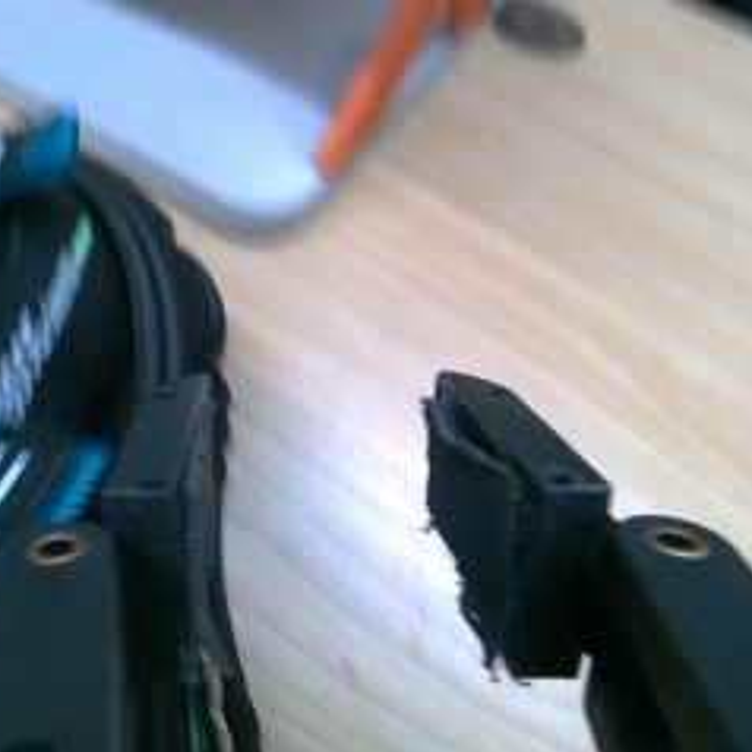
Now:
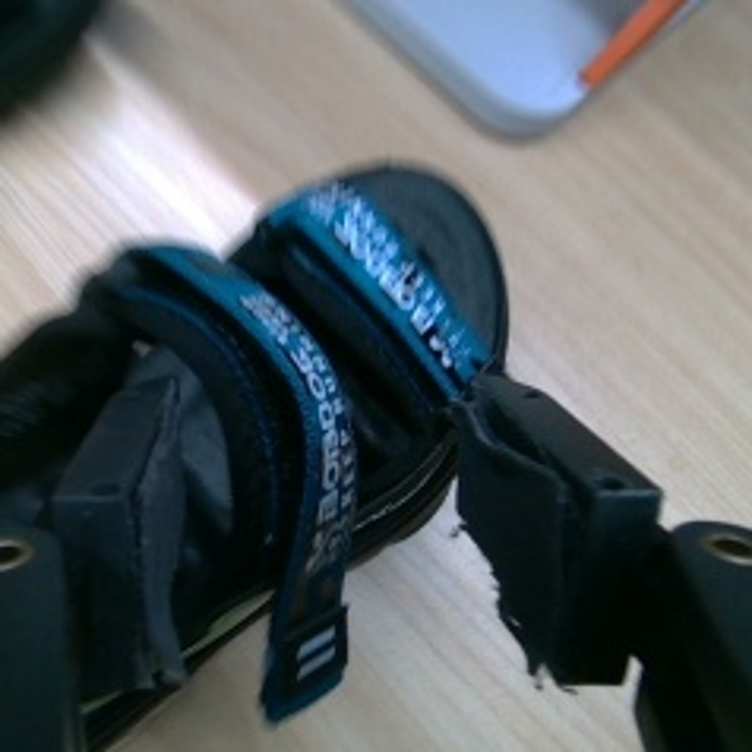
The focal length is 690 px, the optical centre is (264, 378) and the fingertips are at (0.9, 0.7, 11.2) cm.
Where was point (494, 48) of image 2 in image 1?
[213, 149]
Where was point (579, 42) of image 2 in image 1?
[304, 128]
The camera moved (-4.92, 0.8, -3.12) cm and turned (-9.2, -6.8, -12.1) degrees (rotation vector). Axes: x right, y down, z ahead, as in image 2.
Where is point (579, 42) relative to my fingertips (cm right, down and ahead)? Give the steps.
Same point in image 1: (304, 128)
Lens distortion: small
Corrected for the turn = (304, 128) rotated by (9.2, 6.8, 12.1) degrees = (462, 13)
Shift in x = 462 - 579 = -117 px
Pixels from centre = 462 - 264 = 198 px
Depth = (focal length × move right - pixels from centre × move ahead) / shift = (690 × (-4.92) - 198 × (-3.12)) / (-117) = (-3394.8 - (-617.76)) / (-117) = -2777.04 / (-117) = 23.7 cm
Right of the camera ≈ 11.0 cm
Down from the camera ≈ -11.7 cm
From the fingertips = (right, down, depth) - fingertips = (11.0, -11.7, 23.7) - (0.9, 0.7, 11.2) = (10.1, -12.4, 12.5) cm
Between the fingers? no
